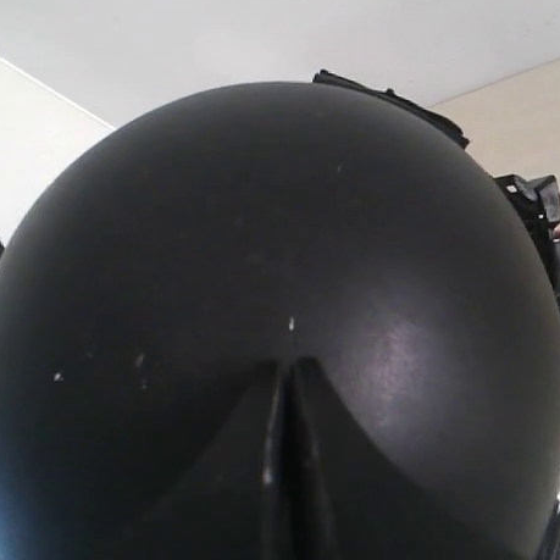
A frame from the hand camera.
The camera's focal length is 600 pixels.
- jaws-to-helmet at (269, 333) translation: Left 3 millimetres, up 18 millimetres and back 5 millimetres
